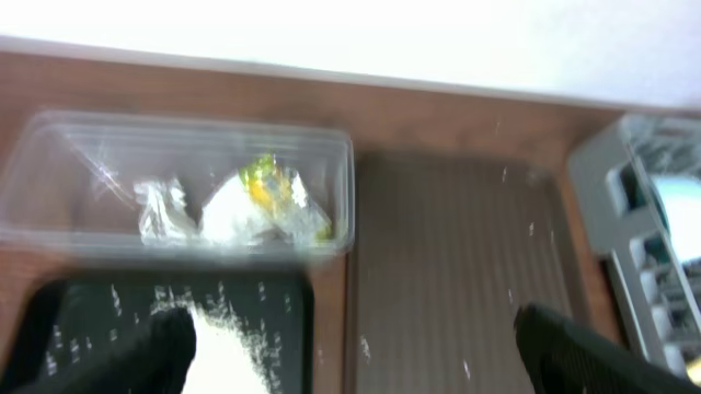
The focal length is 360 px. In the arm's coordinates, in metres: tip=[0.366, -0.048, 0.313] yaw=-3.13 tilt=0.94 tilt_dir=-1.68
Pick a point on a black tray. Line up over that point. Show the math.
Black tray: pixel (71, 306)
Spot straight below the gripper: (302, 365)
Gap right in the image ≈ -0.241 m
Gap up in the image ≈ 0.051 m
Image right, in the arm's axes = (cos(yaw), sin(yaw)) = (cos(-3.13), sin(-3.13)) = (-1.000, -0.012)
Image up, in the arm's axes = (-sin(yaw), cos(yaw)) = (0.012, -1.000)
Move = gap right × image right + gap up × image up = -0.241 × (-1.000, -0.012) + 0.051 × (0.012, -1.000) = (0.242, -0.048) m
New position = tip + move = (0.366, -0.048) + (0.242, -0.048) = (0.608, -0.096) m
Length of the move = √(0.242² + (-0.048)²) = 0.247 m
Lined up before moving (within 0.02 m)? 0.247 ≥ 0.02, so no
